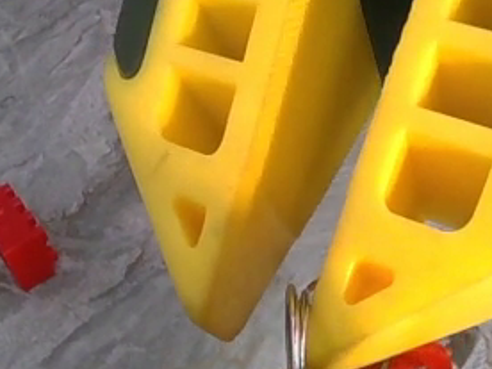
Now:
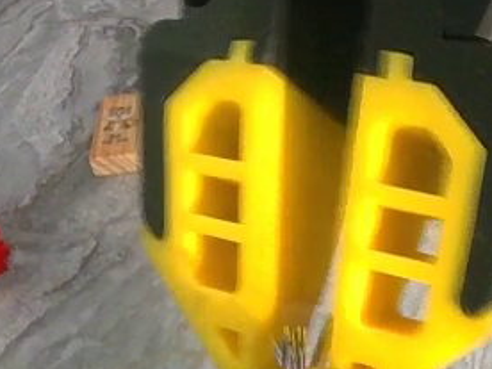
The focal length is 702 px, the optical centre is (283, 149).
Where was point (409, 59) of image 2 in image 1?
moved
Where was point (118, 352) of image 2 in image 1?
[162, 358]
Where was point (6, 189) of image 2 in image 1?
[54, 197]
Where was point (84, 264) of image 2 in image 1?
[130, 271]
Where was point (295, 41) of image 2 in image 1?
moved
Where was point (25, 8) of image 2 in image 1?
[74, 22]
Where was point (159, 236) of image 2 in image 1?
moved
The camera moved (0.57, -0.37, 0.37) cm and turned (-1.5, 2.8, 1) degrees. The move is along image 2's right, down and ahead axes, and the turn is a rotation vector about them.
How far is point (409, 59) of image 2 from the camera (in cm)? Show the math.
In image 1: it moved, so can't triangulate
Estimated depth ≈ 10.2 cm
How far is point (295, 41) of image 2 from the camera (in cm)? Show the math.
In image 1: it moved, so can't triangulate
Estimated depth ≈ 11.8 cm
